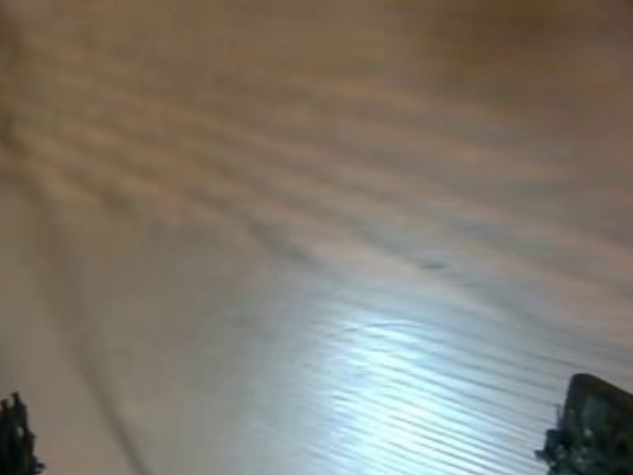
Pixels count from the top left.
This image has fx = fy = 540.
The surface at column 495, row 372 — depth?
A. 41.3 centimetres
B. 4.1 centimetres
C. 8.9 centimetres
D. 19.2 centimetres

D

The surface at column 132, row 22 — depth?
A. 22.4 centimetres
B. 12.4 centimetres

A

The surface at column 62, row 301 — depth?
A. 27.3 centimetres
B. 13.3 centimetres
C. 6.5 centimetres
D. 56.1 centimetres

A

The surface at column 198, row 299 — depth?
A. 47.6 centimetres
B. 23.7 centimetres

B

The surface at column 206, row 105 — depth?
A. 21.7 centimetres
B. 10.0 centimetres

A

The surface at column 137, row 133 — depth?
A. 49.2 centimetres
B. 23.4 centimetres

B

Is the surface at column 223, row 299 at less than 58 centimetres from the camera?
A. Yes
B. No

A

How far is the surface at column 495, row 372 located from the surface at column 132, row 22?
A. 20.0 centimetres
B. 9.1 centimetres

A

